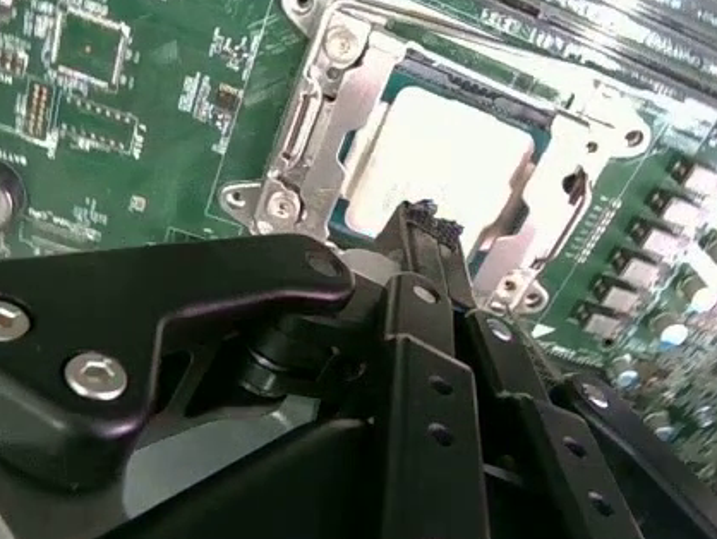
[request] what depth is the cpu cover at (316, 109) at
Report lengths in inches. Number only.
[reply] 6.8
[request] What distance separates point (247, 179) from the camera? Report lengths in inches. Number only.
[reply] 7.4
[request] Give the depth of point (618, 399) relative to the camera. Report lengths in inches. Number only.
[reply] 4.9
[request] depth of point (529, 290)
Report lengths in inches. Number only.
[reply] 8.1
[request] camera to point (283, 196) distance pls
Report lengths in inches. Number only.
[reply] 7.2
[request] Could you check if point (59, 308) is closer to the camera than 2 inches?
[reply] No
